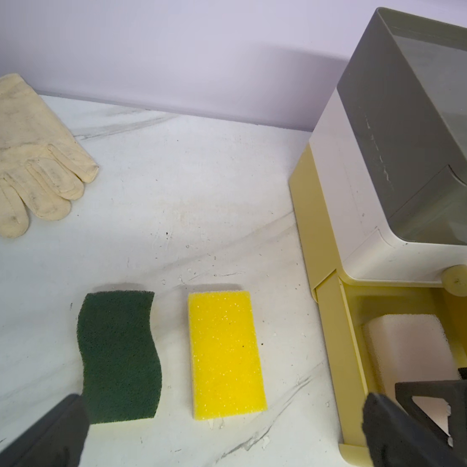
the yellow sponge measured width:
2.7 inches.
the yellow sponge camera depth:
10.9 inches.
